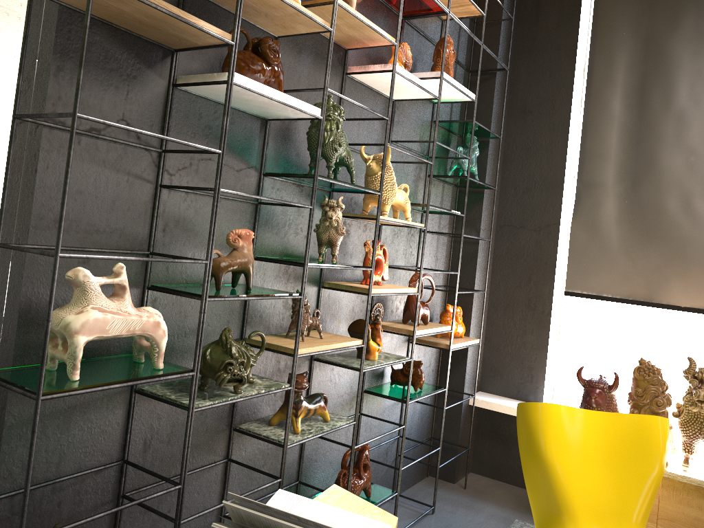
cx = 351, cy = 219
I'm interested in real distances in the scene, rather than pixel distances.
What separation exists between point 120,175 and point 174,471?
107 cm

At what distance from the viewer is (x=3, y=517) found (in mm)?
1642

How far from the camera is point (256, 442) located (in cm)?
252

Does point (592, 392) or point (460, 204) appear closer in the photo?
point (592, 392)

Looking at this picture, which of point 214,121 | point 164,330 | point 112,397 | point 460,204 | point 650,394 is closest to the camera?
point 164,330

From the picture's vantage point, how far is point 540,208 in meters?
4.13

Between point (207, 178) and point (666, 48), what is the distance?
3.09 m

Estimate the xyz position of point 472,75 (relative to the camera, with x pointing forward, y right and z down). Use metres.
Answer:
(4.16, 0.83, -0.98)

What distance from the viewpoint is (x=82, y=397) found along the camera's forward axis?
1.82 m

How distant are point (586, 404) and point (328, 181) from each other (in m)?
1.96

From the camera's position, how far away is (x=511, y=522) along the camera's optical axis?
3.48m

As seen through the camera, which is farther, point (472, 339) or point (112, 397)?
point (472, 339)

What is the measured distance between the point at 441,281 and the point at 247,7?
2389mm

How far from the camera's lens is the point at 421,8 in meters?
3.18

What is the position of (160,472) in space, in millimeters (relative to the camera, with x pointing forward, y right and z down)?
(2095, -660, 871)

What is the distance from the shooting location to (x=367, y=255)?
2.91 m

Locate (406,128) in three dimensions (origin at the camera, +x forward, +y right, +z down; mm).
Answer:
(3434, 309, -514)

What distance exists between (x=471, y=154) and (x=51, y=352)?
2561mm

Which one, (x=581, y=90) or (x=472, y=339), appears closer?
(x=472, y=339)

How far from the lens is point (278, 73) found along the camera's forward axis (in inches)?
85.1

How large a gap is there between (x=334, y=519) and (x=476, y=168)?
250 centimetres

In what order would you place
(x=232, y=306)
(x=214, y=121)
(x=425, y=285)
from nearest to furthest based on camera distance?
(x=214, y=121) < (x=232, y=306) < (x=425, y=285)

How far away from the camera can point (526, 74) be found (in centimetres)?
426
